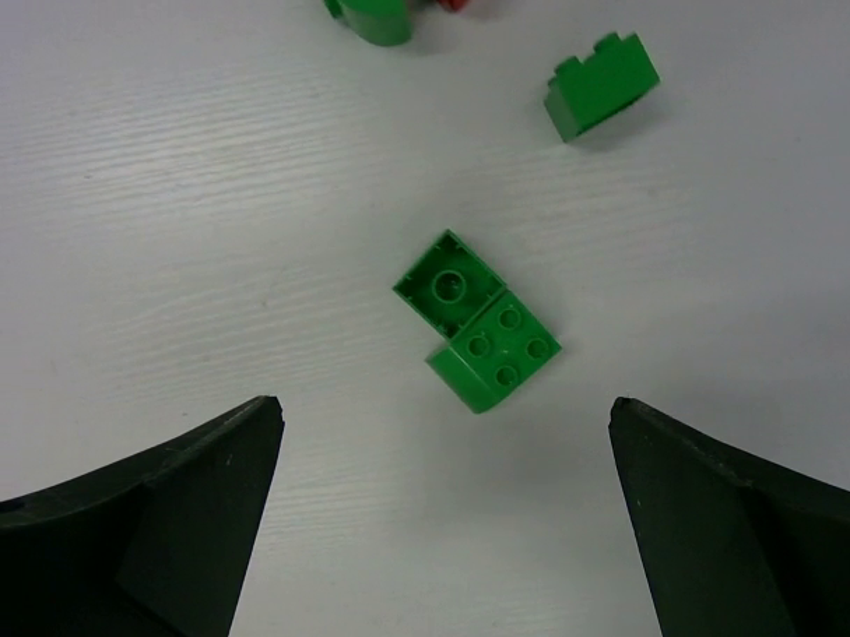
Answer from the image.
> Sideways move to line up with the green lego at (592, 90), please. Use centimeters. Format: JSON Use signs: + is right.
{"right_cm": 5.1}
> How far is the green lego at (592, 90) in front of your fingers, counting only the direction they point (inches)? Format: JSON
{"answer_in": 4.1}
